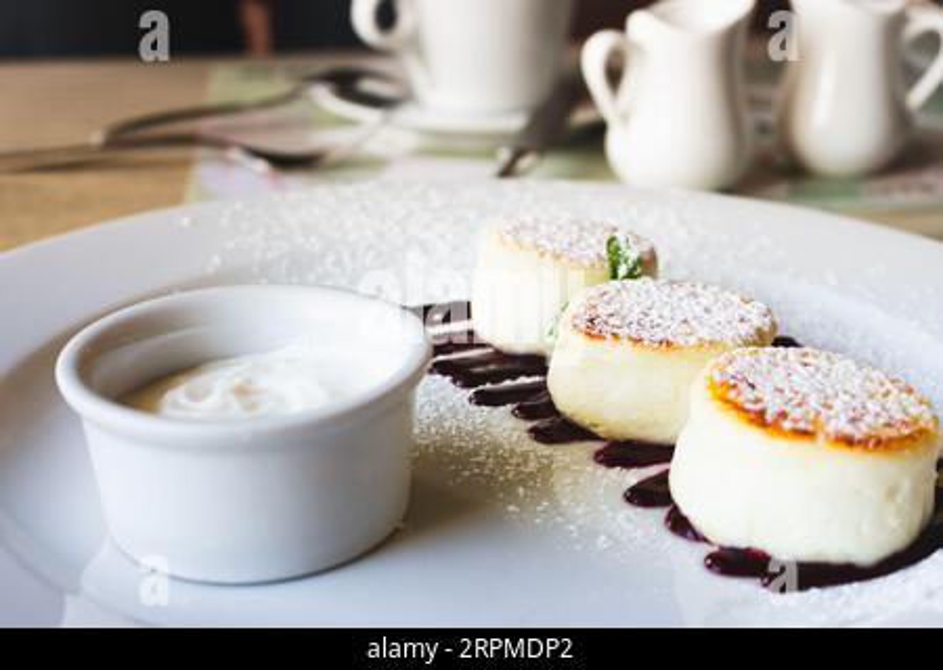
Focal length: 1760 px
Tell me how long the small creamer jug handle at (x=602, y=70) is, end to end. Give it in centimetres. Leave out the unit.
=> 3.1
Who's closer to the camera, the small creamer jug handle at (x=602, y=70) or the white ceramic bowl rim at (x=231, y=428)?
=> white ceramic bowl rim
The small creamer jug handle at (x=602, y=70) width? Give it in centimetres. Leave out the unit.
=> 1.5
How much is the width of the white ramekin at (x=250, y=459)? Give it in centimetres. Leave out the unit.
=> 6.8
